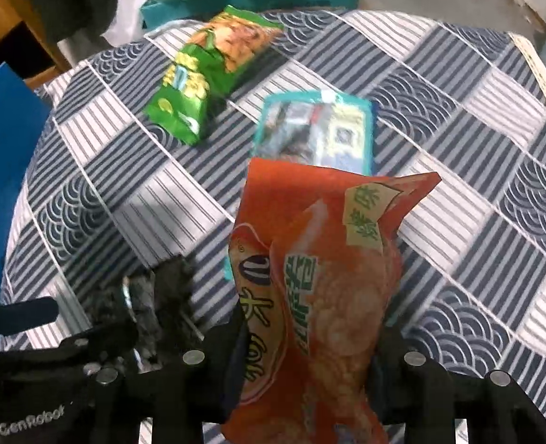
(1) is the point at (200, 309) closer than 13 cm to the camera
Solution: No
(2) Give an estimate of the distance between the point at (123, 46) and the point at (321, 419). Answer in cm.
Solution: Around 40.0 cm
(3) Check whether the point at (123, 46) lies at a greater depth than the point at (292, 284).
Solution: Yes
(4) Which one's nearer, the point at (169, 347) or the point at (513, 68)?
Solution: The point at (169, 347)
